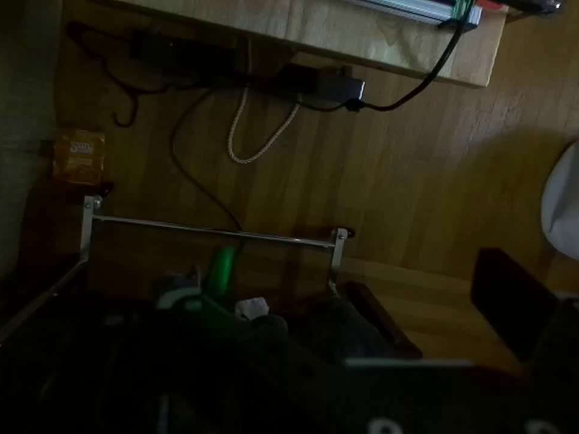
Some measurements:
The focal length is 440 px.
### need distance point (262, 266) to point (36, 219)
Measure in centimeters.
They're about 68.6 centimeters apart.

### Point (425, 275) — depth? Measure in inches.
That's 59.6 inches.

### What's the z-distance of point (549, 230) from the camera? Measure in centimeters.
It's about 155.0 centimeters away.

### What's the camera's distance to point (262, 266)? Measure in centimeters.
It's 140.3 centimeters away.

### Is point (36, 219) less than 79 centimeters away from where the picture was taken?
no

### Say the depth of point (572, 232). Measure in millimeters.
1462 millimeters, roughly.

